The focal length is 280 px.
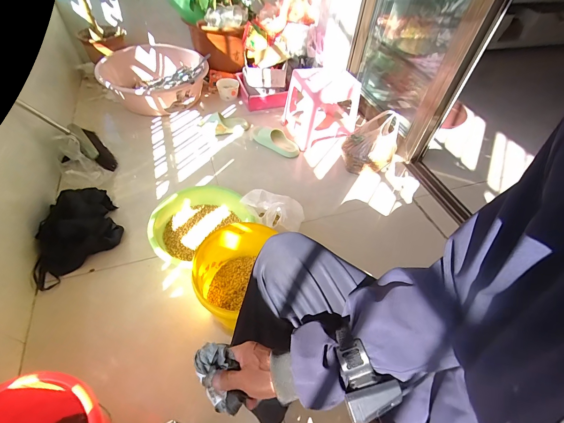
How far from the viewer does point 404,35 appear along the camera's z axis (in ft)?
5.948

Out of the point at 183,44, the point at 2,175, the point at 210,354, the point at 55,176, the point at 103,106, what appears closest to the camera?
the point at 210,354

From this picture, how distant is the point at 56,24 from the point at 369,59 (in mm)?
1633

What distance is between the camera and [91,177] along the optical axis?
3.511ft

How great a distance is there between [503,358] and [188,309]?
0.812m

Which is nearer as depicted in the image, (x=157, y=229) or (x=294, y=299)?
(x=294, y=299)

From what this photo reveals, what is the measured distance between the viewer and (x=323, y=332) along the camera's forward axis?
14.87 inches

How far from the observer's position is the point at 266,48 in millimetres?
1538

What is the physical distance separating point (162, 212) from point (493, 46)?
2.504 metres

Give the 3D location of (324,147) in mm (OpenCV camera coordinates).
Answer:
(222, -331, 1472)

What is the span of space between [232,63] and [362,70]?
2.442 ft

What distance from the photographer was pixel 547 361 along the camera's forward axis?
19.5 centimetres

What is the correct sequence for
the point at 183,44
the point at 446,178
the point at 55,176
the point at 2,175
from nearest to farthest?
the point at 2,175, the point at 55,176, the point at 446,178, the point at 183,44

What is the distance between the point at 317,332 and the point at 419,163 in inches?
47.33

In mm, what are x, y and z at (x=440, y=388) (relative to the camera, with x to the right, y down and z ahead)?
(205, 228, 367)

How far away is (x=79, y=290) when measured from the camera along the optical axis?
874mm

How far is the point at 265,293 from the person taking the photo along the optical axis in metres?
0.470

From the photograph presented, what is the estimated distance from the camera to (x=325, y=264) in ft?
1.457

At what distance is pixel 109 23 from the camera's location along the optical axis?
5.325 ft

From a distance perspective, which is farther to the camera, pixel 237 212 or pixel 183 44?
pixel 183 44

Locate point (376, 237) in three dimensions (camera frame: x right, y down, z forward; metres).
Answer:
(0.384, 0.106, 1.162)

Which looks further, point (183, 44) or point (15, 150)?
point (183, 44)

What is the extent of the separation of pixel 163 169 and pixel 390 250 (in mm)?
1006
